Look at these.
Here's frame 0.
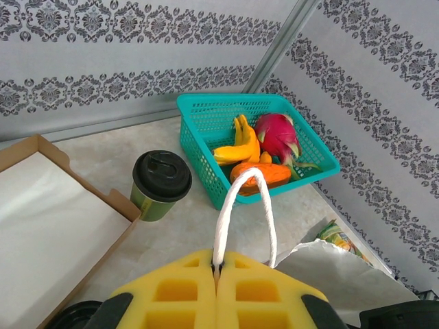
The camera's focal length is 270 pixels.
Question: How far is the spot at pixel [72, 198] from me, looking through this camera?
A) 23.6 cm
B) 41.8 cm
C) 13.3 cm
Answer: B

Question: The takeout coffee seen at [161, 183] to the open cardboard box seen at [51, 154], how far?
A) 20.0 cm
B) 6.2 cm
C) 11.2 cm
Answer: A

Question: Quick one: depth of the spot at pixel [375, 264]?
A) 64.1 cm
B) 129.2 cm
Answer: A

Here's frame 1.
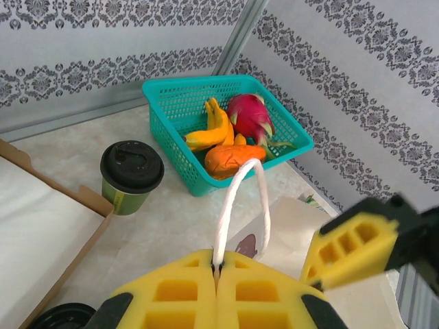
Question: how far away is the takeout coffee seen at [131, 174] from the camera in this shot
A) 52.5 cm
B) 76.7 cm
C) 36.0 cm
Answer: C

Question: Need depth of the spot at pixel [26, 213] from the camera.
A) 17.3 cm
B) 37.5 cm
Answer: B

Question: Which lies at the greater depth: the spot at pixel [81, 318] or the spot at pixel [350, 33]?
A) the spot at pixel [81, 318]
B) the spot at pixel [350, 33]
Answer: B

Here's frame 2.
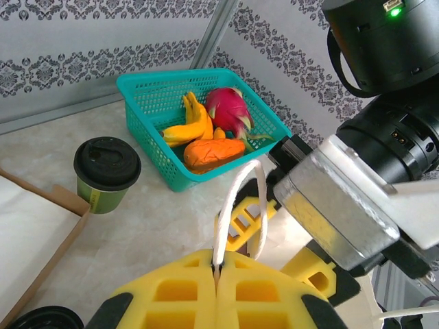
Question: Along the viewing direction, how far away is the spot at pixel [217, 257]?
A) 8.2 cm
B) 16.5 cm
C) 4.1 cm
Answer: A

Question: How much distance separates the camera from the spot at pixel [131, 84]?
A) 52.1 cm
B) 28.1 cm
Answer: A

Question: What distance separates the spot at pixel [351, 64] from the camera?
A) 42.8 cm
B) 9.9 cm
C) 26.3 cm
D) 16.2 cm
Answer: D

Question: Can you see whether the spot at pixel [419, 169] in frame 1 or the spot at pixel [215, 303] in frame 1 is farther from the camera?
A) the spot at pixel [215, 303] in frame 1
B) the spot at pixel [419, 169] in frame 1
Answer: B

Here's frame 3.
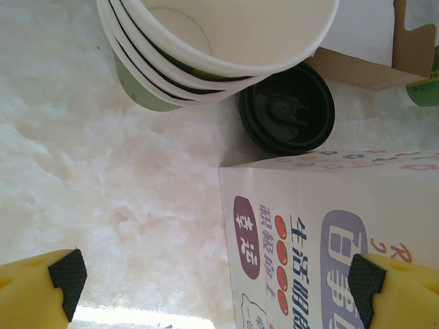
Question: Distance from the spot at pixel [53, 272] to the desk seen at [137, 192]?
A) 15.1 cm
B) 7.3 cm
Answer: A

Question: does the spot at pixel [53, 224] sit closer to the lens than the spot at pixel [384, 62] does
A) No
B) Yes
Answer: B

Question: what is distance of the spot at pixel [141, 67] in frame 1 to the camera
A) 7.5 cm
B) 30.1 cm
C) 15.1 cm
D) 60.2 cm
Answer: D

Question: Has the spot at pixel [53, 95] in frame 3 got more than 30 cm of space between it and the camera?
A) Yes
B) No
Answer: B

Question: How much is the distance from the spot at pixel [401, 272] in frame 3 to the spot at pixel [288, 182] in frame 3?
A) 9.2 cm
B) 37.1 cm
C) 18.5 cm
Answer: A

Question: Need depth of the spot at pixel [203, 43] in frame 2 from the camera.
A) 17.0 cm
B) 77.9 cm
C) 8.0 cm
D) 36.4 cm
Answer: B

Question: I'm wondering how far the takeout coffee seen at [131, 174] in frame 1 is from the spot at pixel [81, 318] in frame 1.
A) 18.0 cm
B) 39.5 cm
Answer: A

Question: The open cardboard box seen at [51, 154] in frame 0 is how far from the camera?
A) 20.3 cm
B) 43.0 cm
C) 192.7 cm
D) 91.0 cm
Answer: B

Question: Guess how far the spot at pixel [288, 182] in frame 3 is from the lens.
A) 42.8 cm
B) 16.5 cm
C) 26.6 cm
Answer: B

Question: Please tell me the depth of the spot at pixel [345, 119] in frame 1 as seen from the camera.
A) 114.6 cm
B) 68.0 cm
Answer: B

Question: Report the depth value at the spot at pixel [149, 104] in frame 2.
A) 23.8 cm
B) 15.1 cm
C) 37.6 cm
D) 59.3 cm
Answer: D

